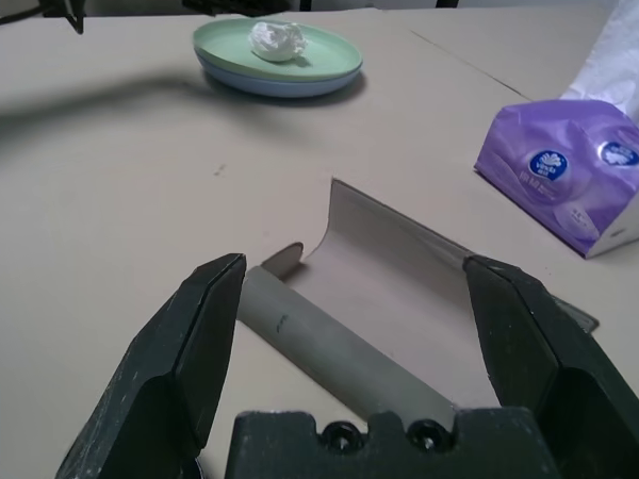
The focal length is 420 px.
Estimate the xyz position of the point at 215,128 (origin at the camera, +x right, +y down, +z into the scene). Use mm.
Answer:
(-93, -99, 374)

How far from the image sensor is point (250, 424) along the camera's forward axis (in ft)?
0.20

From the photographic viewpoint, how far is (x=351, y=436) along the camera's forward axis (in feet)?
0.20

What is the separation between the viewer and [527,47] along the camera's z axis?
673 mm

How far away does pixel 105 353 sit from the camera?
0.20 metres

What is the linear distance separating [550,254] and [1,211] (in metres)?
0.37

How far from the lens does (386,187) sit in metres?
0.34

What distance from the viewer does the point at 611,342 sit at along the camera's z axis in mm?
248

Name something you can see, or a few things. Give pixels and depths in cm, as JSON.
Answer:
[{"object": "stacked plates", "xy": [277, 62], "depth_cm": 47.1}, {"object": "tissue wad", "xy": [275, 40], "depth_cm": 45.0}]

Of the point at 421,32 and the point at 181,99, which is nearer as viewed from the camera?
the point at 181,99

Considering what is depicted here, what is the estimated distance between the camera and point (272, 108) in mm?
415

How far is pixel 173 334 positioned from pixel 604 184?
291 mm

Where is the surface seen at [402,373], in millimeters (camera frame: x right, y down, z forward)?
(36, 58, 186)

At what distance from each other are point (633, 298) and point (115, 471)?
12.48 inches

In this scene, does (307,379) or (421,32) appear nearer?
(307,379)

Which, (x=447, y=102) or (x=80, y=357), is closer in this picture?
(x=80, y=357)

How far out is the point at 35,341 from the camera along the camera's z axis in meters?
0.20

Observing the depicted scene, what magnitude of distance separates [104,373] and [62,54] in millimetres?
406
